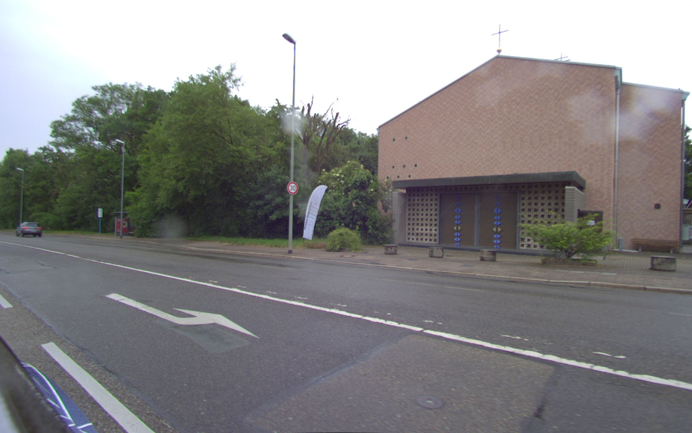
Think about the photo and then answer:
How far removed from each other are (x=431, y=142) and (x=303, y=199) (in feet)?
33.1

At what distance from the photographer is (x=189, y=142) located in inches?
1032

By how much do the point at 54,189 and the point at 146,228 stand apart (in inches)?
1491

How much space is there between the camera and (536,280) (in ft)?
32.9

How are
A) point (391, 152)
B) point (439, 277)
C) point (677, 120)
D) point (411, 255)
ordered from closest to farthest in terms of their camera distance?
point (439, 277), point (411, 255), point (677, 120), point (391, 152)

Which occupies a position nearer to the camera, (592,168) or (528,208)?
(528,208)

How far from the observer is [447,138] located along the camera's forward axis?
25233 millimetres

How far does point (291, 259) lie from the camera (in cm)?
1603

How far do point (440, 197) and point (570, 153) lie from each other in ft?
25.1

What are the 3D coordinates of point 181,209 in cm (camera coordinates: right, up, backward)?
(-1546, 52, -3502)

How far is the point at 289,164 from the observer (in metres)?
28.6

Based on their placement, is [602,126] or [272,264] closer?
[272,264]

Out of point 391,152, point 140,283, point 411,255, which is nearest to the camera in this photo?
point 140,283

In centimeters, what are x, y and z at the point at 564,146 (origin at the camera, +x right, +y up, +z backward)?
(1296, 388, -2082)

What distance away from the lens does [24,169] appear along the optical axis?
61.5m

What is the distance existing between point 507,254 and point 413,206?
22.1 feet

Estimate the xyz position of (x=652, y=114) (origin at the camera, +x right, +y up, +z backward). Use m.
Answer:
(17.62, 5.51, -20.34)

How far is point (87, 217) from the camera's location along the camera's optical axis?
53842 millimetres

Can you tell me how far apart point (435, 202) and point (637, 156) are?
38.3 ft

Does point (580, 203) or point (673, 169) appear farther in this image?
point (673, 169)

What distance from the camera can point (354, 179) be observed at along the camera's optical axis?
23803 mm

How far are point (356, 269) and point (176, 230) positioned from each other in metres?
29.1

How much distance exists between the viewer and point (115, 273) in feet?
34.0
